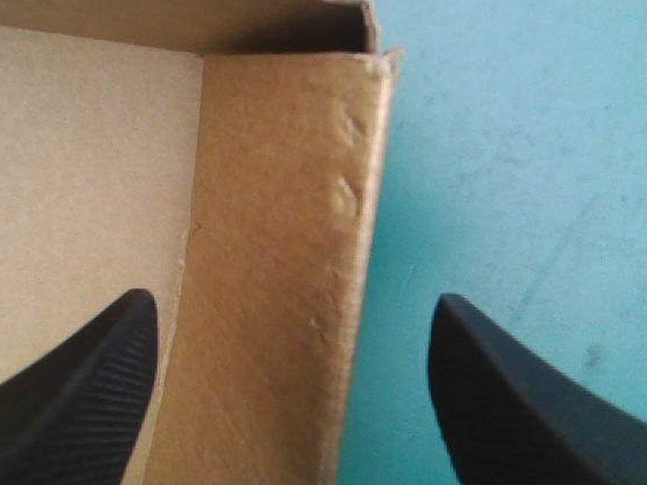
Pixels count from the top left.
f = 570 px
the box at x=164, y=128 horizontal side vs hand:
Left
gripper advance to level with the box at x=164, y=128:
86mm
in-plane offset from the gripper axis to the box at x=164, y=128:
44mm left / 22mm up
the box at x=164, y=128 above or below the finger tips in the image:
Above
